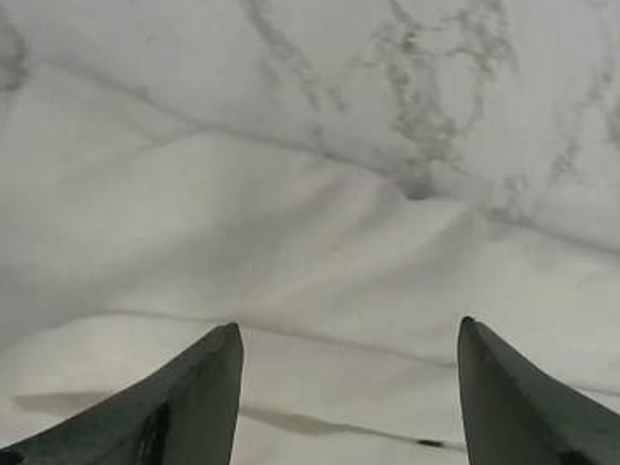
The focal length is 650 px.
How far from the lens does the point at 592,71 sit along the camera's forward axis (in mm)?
296

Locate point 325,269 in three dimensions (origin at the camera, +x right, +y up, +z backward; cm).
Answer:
(0.7, -1.6, -26.9)

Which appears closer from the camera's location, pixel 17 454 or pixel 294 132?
pixel 17 454

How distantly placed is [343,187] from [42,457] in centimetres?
20.6

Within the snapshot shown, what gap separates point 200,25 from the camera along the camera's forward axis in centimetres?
26.2

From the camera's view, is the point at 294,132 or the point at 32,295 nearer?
the point at 32,295

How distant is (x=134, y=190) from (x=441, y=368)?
0.148 meters

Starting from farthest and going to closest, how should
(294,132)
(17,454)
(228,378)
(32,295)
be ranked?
(294,132), (32,295), (228,378), (17,454)

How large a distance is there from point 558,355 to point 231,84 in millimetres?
187

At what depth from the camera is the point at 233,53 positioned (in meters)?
0.264

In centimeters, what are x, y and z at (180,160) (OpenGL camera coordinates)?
(-5.0, 2.8, -25.9)

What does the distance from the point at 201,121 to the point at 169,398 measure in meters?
0.179

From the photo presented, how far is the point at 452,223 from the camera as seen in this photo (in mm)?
280

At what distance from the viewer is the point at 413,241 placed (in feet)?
0.908

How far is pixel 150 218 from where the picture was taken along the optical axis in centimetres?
25.6

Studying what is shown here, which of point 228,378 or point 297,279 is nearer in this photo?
point 228,378

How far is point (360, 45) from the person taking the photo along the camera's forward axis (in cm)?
27.5

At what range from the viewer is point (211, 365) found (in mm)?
117

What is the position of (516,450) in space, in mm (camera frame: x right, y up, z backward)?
(30, -32, -91)

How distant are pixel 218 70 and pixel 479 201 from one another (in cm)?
12.4

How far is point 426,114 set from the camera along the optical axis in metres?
0.280

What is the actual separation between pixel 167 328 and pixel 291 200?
7.1 centimetres

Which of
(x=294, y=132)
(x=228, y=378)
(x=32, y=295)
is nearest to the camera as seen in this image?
(x=228, y=378)
